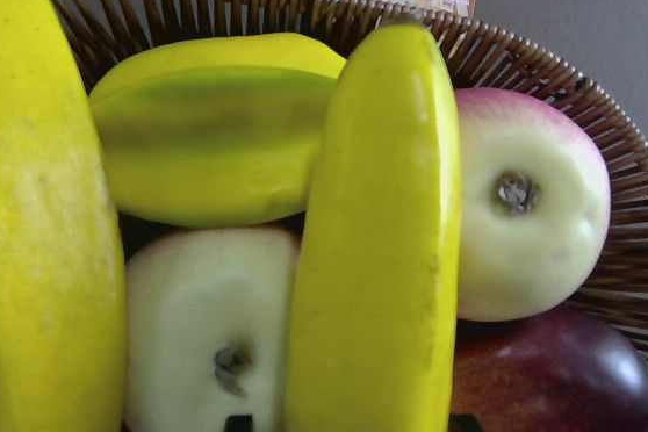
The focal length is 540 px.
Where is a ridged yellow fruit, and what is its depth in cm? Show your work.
Position in the image: (373, 321)
Edge pixels: (305, 225), (457, 231)
Size in pixels = √((457 - 305)² + (231 - 225)²) = 152 px
Real size ≈ 3.7 cm
Depth = focal length · real size / size in pixels = 540 · 3.7 / 152 = 13.1 cm
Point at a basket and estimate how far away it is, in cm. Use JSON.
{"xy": [120, 13], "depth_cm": 19.6}
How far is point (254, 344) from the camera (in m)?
0.15
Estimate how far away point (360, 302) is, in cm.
12.4
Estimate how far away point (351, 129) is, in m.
0.14
